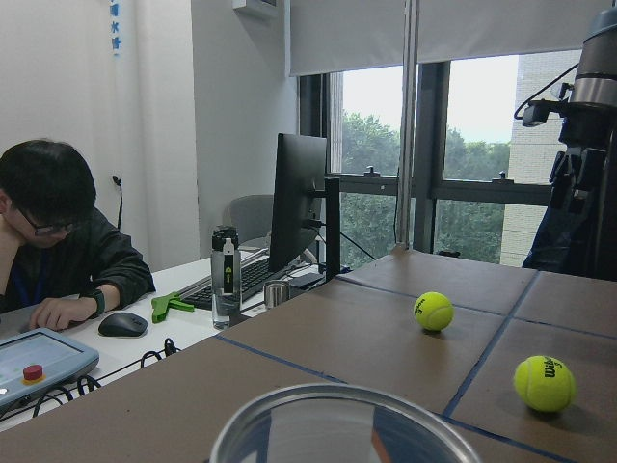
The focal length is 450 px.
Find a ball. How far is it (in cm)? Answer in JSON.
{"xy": [545, 385], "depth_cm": 53.4}
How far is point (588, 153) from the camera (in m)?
0.629
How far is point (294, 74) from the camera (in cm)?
285.8
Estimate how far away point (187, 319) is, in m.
1.099
